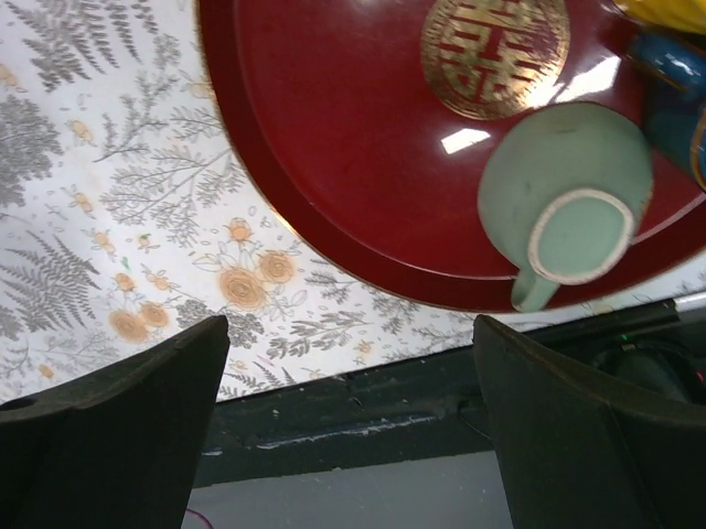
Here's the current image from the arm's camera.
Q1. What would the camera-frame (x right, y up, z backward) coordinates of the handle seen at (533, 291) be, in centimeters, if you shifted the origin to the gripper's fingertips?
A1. 9.8, 0.7, -8.4

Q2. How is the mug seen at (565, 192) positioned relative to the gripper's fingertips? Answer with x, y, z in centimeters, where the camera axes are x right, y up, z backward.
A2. 9.4, 5.3, -4.0

